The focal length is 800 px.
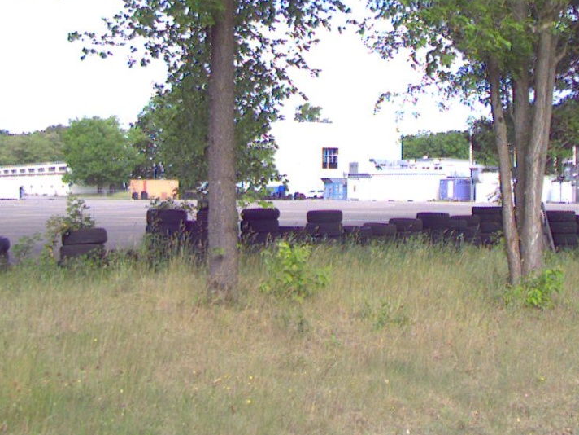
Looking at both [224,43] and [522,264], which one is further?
[522,264]

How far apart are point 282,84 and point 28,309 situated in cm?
396

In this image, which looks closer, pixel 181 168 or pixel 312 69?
pixel 312 69

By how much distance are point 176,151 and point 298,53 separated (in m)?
3.35

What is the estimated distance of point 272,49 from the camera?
910cm

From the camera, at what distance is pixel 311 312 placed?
7.47m

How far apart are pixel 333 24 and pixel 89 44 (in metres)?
2.77

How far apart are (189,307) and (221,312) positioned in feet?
1.67

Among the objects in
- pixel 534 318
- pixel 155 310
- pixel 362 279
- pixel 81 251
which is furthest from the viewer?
pixel 81 251

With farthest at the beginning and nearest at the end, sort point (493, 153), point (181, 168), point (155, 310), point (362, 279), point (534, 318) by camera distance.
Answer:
point (181, 168)
point (493, 153)
point (362, 279)
point (534, 318)
point (155, 310)

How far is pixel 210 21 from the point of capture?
772 centimetres

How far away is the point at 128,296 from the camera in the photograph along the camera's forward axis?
27.1 ft

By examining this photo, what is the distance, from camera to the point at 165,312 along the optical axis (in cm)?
742

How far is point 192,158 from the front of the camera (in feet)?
40.1

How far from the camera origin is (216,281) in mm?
7733

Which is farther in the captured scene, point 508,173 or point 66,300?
point 508,173

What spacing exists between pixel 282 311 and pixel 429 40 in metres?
2.85

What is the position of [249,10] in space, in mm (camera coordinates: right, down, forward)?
(-431, -2095, 8343)

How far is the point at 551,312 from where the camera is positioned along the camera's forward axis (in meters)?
7.72

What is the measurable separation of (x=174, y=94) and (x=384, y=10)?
3.62m

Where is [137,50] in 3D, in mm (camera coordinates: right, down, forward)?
(-1543, -1620, 7938)

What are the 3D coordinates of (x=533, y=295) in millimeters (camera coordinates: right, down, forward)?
(2558, 775, 8653)

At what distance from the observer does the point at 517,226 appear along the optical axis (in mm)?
9288
